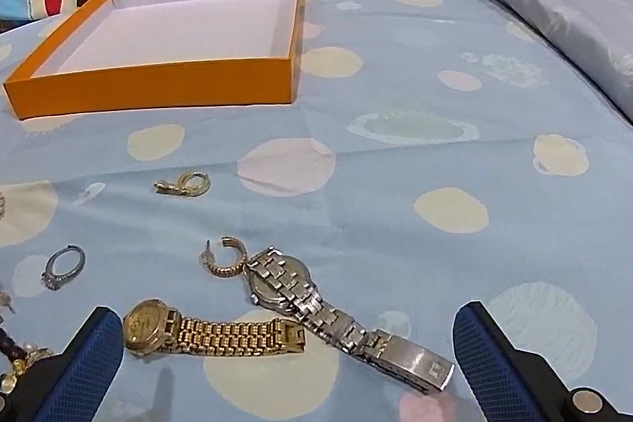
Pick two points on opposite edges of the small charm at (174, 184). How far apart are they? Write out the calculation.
Actual size ≈ 2.9 cm
Edges: (154, 184), (210, 184)
Size in pixels = 210 - 154 = 56 px
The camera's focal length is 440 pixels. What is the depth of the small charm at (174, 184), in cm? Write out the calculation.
Depth = focal length × actual size / size in pixels = 440 × 2.9 / 56 = 22.8 cm
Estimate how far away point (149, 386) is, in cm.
14.4
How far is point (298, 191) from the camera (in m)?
0.210
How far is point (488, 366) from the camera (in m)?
0.091
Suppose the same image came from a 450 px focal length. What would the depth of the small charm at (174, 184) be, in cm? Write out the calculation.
Depth = focal length × actual size / size in pixels = 450 × 2.9 / 56 = 23.3 cm
